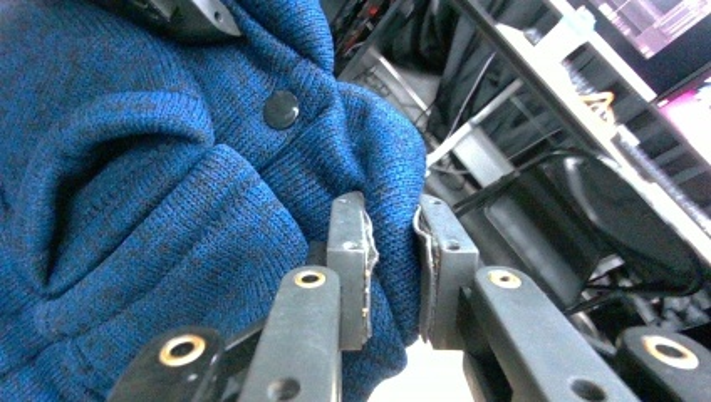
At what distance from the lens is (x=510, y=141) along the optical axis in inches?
70.60

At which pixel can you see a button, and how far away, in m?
[279, 108], 0.112 m

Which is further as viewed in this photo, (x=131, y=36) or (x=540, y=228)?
(x=540, y=228)

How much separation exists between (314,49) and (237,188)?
0.047 m

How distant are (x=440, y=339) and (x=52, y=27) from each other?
0.478 feet

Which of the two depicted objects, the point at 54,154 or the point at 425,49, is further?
the point at 425,49

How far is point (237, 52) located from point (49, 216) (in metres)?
0.076

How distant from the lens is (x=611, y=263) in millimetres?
1428

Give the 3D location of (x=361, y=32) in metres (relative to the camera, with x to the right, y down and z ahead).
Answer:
(0.032, -0.830, 1.793)

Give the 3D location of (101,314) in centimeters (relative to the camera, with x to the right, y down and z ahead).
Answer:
(-6.9, 3.1, 9.8)

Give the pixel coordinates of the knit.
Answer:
(124, 168)

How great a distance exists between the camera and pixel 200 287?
0.094 m

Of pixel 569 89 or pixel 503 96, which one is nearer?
pixel 569 89

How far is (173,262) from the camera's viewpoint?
108 mm

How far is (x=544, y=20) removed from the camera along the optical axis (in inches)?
65.09

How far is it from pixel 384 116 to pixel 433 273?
0.189 ft

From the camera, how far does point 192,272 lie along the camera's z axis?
102 millimetres

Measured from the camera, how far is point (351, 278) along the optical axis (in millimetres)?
71

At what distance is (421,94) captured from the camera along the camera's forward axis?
226.4 cm
